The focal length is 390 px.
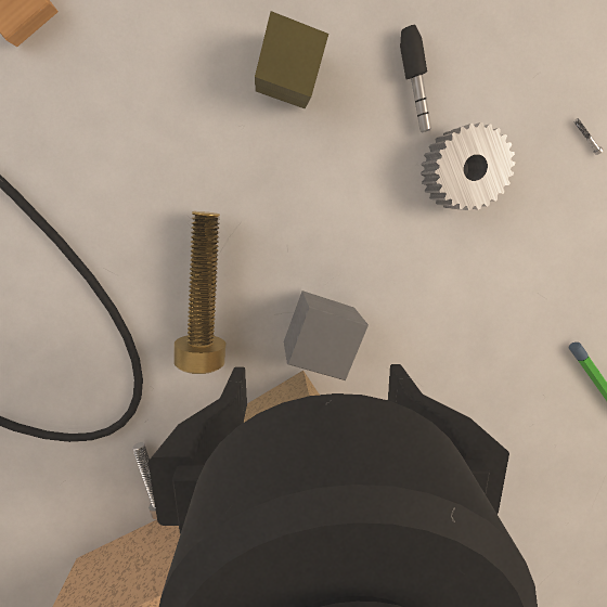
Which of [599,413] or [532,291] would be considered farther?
[599,413]

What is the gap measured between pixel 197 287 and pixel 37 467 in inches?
6.91

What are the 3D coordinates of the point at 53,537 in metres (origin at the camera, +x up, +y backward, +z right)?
(-0.168, -0.282, -0.180)

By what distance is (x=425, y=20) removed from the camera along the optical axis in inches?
8.52

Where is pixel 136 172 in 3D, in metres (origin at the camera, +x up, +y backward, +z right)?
(0.074, -0.222, -0.095)

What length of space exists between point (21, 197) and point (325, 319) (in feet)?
0.593

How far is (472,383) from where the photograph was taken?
28.4 centimetres

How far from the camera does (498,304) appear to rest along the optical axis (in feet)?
0.881

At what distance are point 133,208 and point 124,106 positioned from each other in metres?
0.054

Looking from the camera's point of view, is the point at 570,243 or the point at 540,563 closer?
the point at 570,243

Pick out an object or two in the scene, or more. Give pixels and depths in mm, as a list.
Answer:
- plug (415, 72): 213 mm
- gear (480, 167): 228 mm
- bolt (202, 301): 224 mm
- cube (324, 336): 222 mm
- block (289, 60): 189 mm

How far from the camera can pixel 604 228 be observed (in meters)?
0.261

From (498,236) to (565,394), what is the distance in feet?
0.452

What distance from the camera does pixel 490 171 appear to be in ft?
0.727

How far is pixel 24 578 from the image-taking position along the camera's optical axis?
28.9cm

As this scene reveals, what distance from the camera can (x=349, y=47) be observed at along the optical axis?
0.709 feet

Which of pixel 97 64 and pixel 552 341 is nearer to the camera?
pixel 97 64

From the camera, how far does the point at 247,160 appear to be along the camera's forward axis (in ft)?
0.743
